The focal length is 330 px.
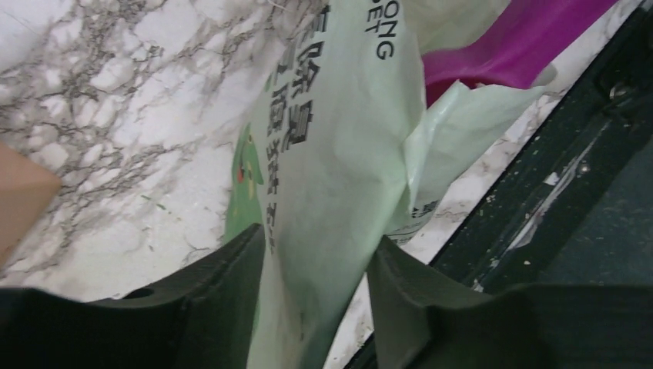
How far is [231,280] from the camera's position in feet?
0.316

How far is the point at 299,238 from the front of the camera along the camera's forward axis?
0.137 meters

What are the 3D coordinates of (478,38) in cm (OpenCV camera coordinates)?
(6.1, -6.1, 13.5)

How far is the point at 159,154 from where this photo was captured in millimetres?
313

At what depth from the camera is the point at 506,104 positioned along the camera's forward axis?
5.27 inches

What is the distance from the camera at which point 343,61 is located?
135mm

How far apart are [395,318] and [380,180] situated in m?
0.048

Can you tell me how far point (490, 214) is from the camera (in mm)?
390

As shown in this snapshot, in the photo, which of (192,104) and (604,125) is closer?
(192,104)

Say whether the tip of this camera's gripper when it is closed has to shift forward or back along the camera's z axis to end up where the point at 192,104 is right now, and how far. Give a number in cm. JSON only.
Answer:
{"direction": "forward", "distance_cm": 16.5}

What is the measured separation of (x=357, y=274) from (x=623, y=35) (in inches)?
19.31

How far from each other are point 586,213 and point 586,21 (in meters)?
0.387

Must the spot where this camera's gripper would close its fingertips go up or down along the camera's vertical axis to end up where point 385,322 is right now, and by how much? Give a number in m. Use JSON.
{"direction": "down", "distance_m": 0.020}

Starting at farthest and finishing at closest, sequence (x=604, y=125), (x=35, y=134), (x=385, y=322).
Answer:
(x=604, y=125), (x=35, y=134), (x=385, y=322)

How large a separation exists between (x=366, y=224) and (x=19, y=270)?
1.158 feet

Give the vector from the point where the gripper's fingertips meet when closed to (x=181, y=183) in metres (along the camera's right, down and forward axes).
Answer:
(-0.135, -0.024, 0.170)

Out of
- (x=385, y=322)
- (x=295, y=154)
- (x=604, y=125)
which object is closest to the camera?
(x=385, y=322)

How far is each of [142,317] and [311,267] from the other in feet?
0.276

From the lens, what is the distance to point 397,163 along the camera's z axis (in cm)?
11.4

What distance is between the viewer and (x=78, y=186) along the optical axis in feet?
0.992

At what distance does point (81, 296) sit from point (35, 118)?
167 millimetres

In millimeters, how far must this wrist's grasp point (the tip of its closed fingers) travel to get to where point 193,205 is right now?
215

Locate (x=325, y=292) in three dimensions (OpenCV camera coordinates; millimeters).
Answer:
(-2, 39, 126)

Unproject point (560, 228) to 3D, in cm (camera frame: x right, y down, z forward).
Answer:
(28.6, 5.0, 40.8)

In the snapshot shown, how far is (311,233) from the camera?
13.3 centimetres

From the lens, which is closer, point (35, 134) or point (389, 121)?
point (389, 121)
